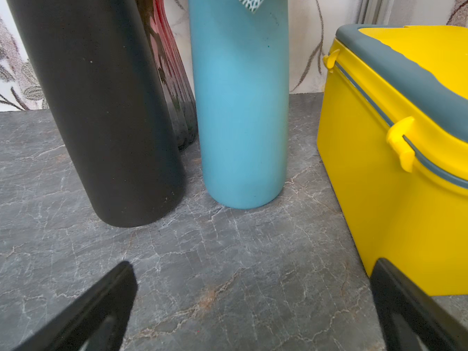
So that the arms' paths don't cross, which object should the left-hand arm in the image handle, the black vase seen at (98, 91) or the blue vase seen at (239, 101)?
the black vase
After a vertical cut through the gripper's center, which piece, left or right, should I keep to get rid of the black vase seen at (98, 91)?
right
